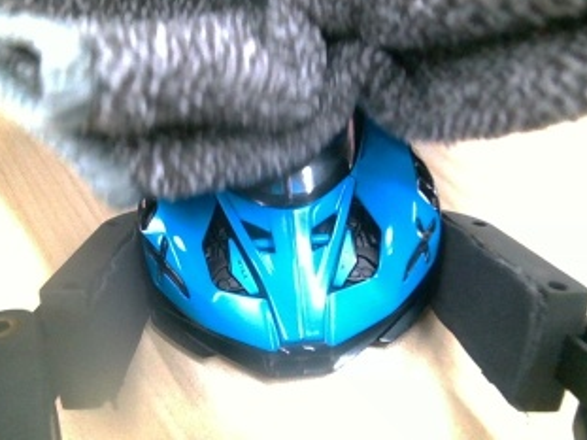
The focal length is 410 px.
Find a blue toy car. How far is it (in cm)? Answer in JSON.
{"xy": [291, 259], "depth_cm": 7.5}
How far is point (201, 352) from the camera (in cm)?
9.3
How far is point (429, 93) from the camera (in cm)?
7.5
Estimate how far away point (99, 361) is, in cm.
6.6
